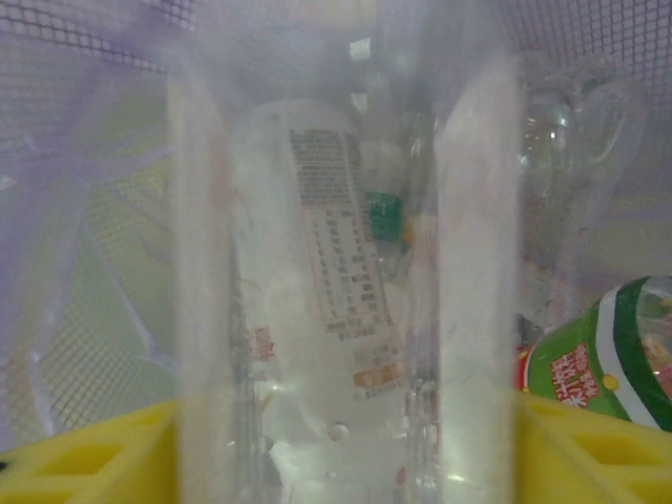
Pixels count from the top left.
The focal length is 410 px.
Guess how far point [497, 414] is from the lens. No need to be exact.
about 7 cm
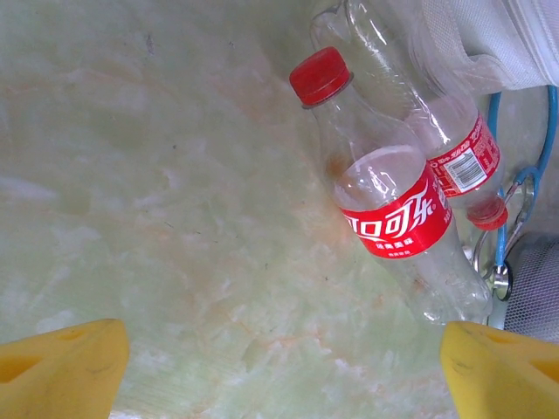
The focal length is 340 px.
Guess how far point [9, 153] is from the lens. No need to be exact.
about 14 cm
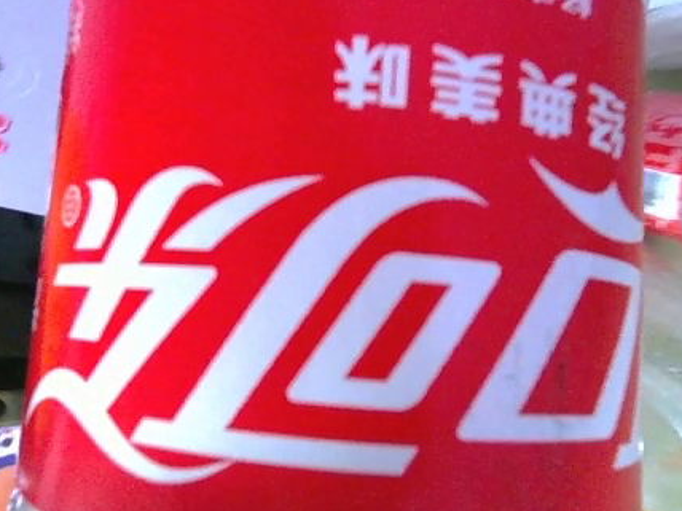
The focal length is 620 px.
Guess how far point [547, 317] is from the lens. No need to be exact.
about 6 cm
